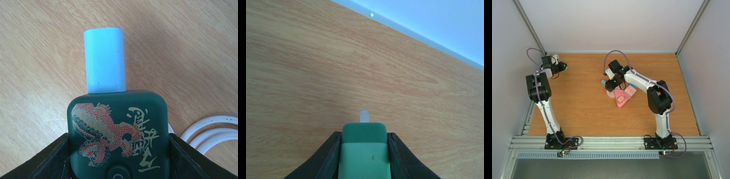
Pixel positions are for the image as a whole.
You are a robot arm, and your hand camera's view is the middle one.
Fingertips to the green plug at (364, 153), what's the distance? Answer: About 1.8 cm straight-line.
